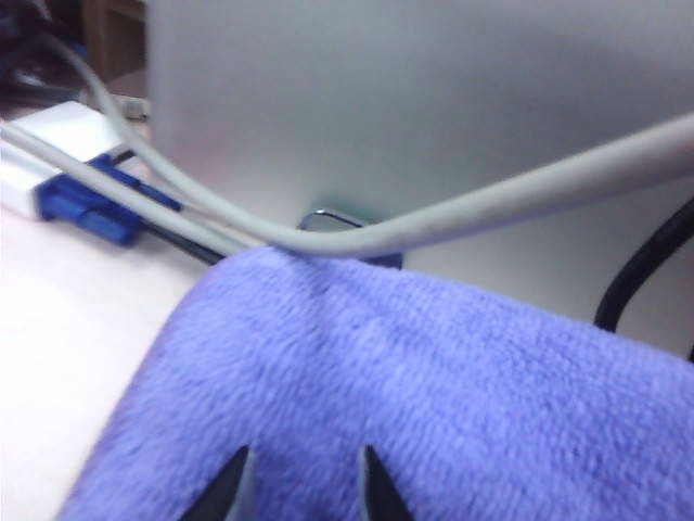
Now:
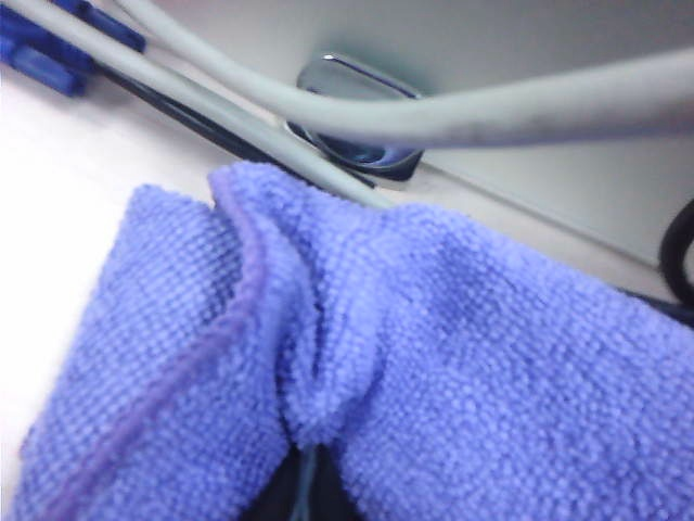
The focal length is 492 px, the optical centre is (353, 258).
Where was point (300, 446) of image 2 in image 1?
moved
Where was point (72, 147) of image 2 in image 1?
[119, 281]
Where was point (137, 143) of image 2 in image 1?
[167, 279]
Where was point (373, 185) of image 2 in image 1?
hidden
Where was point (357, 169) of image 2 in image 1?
hidden
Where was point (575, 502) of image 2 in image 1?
out of view
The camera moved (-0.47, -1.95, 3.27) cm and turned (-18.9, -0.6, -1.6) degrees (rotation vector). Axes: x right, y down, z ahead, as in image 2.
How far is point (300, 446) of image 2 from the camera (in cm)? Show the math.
In image 1: it moved, so can't triangulate
Depth ≈ 7.9 cm
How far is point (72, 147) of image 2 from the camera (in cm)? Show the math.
In image 1: (119, 281)
Lens distortion: small
Corrected for the turn = (119, 281) rotated by (18.9, 0.6, 1.6) degrees = (117, 108)
Disparity in x = 117 - 72 = 45 px
Pixels from centre = 117 - 353 = -236 px
Depth = (focal length × move right - pixels from centre × move ahead) / disparity = (492 × (-0.47) - (-236) × 3.27) / 45 = (-231.24 - (-771.72)) / 45 = 540.48 / 45 = 12.0 cm
